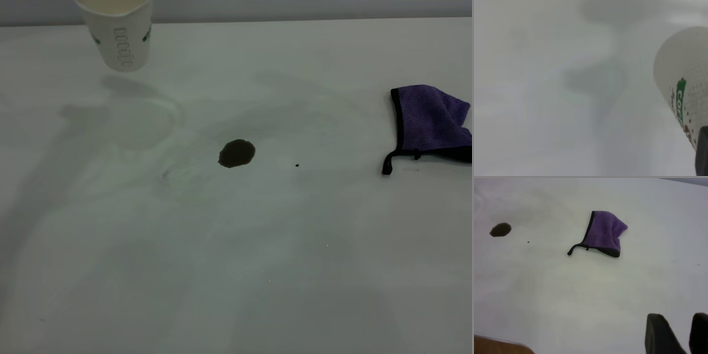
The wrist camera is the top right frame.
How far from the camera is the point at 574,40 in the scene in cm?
35.2

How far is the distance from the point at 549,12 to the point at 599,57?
8.0cm

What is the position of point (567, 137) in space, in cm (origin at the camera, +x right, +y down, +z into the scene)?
(-2.9, 6.2, 37.1)

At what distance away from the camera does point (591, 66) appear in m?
0.353

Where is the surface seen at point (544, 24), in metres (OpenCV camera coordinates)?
(-0.056, -0.076, 0.355)

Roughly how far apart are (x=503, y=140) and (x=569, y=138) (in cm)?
8.6

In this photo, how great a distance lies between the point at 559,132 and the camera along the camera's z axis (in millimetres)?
371

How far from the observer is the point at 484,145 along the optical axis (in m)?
0.390

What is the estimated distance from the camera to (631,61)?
34.3cm

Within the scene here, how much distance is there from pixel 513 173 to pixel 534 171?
2.9 centimetres

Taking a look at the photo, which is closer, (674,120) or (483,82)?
(674,120)

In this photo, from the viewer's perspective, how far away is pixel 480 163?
0.394 m

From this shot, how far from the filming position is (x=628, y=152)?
1.184ft

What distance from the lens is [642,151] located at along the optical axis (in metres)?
0.358

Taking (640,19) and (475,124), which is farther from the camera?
(475,124)

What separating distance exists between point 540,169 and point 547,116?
0.070 m

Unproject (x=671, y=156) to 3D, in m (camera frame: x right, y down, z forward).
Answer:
(0.098, 0.082, 0.353)

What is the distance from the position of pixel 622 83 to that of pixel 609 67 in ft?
0.081

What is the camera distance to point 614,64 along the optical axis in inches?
13.68

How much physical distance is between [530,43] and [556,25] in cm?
4.0
